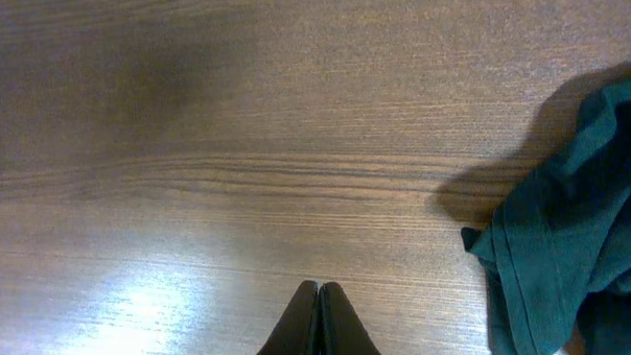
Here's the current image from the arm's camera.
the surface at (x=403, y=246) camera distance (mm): 270
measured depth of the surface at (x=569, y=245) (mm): 192
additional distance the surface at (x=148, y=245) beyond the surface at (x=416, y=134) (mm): 72
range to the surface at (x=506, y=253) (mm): 209
